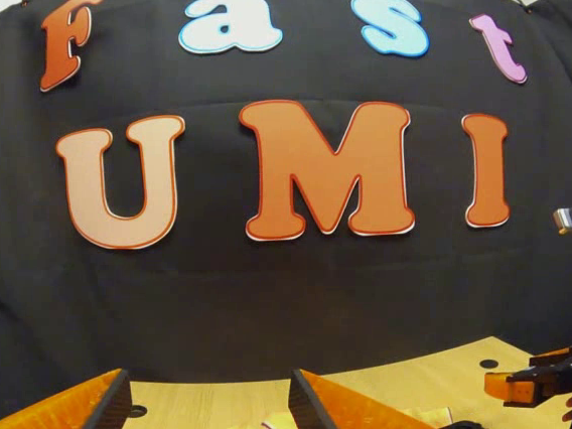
the point at x=56, y=65 camera depth:
510 mm
camera-to-point at x=311, y=110 distance:
565 mm
the point at x=118, y=150 distance from viewpoint:
507 mm
dist the point at x=358, y=241 to the point at x=165, y=147:
382 mm
the point at x=137, y=207 range from camera:
503 mm
depth at the point at x=185, y=334:
506 mm
